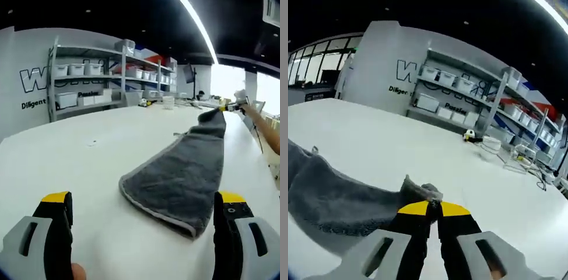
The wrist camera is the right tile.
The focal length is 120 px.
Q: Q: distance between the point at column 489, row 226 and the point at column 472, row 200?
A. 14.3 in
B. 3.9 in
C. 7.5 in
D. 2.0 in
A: B
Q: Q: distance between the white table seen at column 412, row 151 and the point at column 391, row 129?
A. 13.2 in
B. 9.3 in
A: B
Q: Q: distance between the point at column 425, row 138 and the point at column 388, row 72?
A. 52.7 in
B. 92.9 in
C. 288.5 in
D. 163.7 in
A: B
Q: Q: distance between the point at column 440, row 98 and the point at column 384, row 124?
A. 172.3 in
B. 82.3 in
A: B
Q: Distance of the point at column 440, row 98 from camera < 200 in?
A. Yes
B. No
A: A
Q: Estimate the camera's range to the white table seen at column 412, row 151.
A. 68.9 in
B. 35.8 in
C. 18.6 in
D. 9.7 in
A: C
